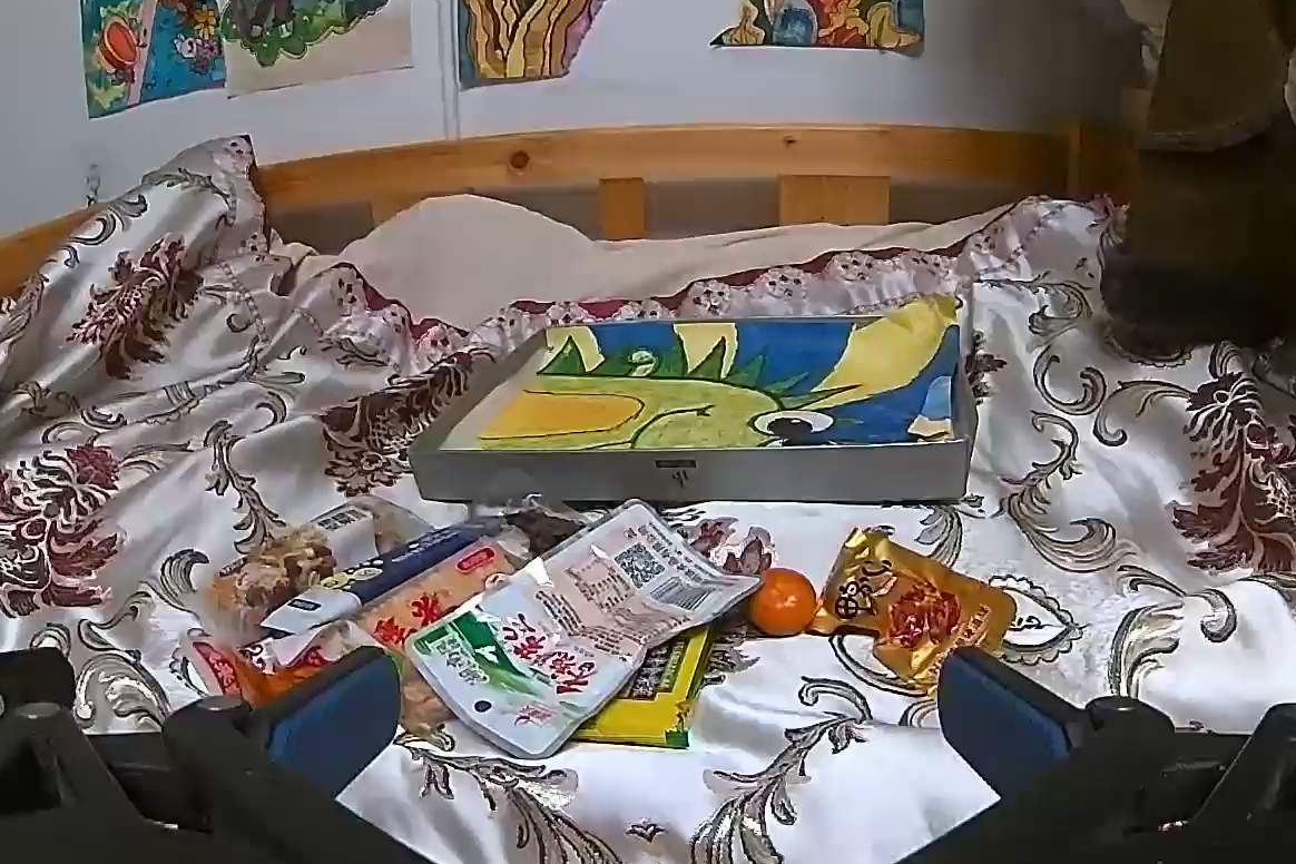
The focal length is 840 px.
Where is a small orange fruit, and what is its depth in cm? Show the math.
Location: (785, 598)
Edges: (767, 635), (800, 573)
Size in pixels = √((800 - 767)² + (635 - 573)²) = 70 px
Actual size ≈ 3.3 cm
Depth = focal length · actual size / size in pixels = 840 · 3.3 / 70 = 39.6 cm
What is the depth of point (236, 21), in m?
0.792
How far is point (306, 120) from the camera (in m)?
0.844
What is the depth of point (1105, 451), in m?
0.475
